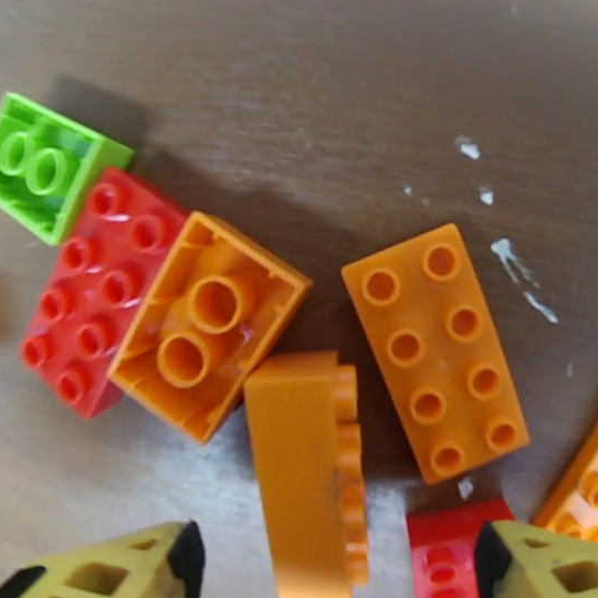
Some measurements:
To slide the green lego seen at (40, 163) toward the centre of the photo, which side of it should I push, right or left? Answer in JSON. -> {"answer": "left"}
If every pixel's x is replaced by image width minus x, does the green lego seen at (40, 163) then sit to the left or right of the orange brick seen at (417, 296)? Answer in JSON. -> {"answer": "right"}
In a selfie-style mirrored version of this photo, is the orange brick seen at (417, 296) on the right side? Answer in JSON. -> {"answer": "no"}
